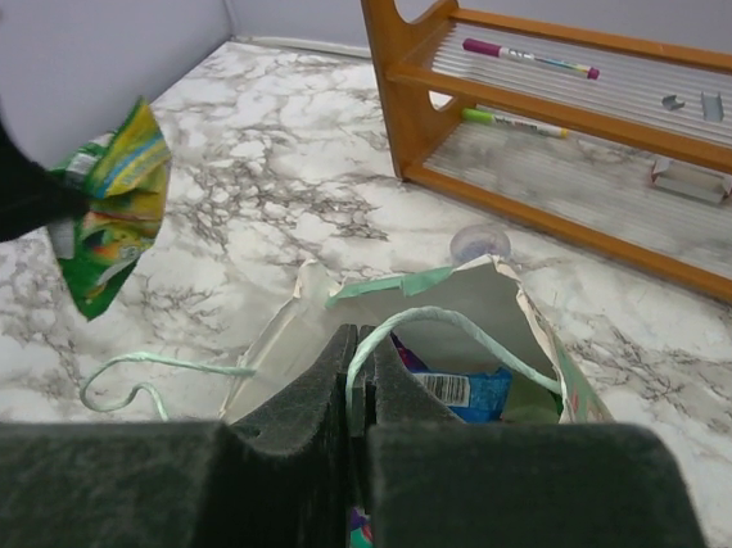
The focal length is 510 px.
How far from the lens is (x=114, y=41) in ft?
2.72

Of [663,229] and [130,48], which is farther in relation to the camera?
[130,48]

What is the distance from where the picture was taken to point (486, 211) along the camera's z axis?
58.7 cm

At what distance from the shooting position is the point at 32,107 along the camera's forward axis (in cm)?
76.4

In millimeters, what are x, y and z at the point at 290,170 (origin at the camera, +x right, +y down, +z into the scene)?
(-103, -144, 702)

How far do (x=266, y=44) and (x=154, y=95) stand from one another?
0.22m

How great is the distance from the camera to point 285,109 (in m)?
0.79

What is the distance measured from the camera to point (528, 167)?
61.6 centimetres

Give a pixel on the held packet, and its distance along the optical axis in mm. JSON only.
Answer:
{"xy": [111, 207], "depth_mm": 408}

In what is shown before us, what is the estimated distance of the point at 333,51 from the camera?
88.1cm

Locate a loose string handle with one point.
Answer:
[140,357]

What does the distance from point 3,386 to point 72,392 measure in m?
0.09

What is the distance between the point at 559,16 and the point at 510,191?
0.860 ft

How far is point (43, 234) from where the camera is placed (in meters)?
0.72

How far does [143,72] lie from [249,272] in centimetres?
51.9

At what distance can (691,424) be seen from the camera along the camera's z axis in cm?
40.4

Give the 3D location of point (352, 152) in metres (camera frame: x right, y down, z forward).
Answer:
(-0.018, -0.169, 0.700)

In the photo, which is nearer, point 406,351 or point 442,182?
point 406,351

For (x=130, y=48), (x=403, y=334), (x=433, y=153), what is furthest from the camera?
(x=130, y=48)

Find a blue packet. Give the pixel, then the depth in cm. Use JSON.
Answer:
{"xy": [466, 392], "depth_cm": 32.9}
